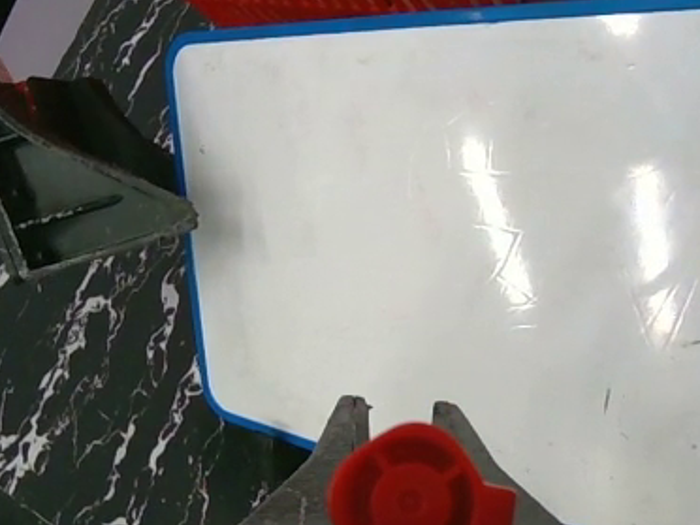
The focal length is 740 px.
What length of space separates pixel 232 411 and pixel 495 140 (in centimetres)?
23.0

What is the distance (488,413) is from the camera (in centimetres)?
31.2

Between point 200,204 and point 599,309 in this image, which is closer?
point 599,309

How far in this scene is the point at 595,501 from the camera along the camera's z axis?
0.935 feet

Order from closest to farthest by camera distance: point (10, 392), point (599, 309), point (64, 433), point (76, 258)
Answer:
point (599, 309) < point (76, 258) < point (64, 433) < point (10, 392)

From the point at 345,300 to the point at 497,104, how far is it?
0.394ft

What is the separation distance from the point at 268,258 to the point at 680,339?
0.205m

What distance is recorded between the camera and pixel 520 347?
0.966ft

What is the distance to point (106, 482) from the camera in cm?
49.4

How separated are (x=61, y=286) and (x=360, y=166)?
37.8cm

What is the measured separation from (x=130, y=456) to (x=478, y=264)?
303mm

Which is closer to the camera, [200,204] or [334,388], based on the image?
[334,388]

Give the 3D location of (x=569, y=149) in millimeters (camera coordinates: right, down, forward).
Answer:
(79, -41, 265)

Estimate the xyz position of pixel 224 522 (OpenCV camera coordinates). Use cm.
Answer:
(-7.3, 15.2, 42.7)

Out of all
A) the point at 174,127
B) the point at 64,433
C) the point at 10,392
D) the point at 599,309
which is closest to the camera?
the point at 599,309

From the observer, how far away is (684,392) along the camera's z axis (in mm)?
253

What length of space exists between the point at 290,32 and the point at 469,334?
0.510ft

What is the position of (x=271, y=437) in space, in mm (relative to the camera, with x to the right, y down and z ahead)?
(-46, 104, 435)

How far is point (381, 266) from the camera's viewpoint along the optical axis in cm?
33.3

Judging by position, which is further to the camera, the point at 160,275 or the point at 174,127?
the point at 160,275

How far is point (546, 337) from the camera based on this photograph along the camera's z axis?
0.938 feet

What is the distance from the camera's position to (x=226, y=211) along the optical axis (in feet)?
1.285

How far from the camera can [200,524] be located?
1.433ft
